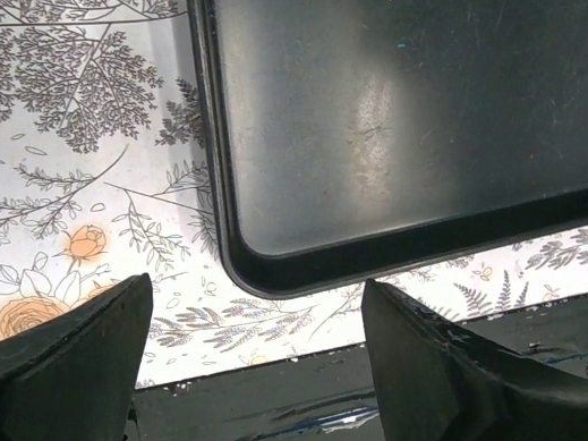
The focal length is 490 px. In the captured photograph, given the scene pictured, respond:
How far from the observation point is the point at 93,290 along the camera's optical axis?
254mm

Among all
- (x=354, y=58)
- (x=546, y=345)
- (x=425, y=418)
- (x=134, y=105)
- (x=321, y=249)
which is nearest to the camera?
(x=425, y=418)

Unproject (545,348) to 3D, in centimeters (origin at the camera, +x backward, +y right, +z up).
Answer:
(-41.4, 20.8, -10.6)

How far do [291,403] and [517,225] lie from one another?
7.59 inches

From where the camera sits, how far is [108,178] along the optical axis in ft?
0.774

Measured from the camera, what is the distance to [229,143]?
25.0 centimetres

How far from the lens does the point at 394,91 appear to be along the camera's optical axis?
0.902 ft

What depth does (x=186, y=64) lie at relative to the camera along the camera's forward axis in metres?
0.230

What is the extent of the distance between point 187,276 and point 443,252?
156 millimetres

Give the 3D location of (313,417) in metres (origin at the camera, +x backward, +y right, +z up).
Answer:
(-0.348, 0.013, -0.142)

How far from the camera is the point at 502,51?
0.955 feet

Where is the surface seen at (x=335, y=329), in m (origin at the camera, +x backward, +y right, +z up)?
(-0.326, 0.027, -0.073)

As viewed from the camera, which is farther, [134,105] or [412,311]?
[134,105]

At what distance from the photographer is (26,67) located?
0.205 m

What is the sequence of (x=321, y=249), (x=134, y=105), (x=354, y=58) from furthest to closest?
1. (x=321, y=249)
2. (x=354, y=58)
3. (x=134, y=105)

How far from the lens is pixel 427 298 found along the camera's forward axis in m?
0.346

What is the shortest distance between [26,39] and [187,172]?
9.3 cm

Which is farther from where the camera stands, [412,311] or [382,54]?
[382,54]

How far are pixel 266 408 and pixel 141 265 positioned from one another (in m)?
0.142

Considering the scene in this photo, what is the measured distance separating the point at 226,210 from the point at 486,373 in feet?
0.586

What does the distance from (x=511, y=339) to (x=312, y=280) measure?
0.679 ft

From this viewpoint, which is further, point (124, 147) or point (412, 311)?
point (124, 147)

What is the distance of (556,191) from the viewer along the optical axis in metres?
0.349
